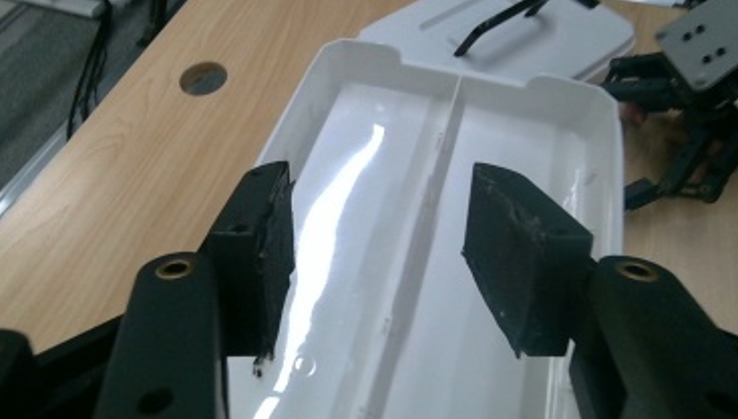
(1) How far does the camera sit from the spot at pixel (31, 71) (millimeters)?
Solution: 1344mm
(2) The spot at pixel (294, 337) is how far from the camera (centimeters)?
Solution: 21cm
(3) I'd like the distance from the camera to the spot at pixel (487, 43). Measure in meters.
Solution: 0.41m
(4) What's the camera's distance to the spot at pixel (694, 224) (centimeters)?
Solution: 35cm
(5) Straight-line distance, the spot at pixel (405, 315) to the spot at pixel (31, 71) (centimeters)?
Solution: 166cm
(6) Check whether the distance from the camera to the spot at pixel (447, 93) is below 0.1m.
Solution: nope
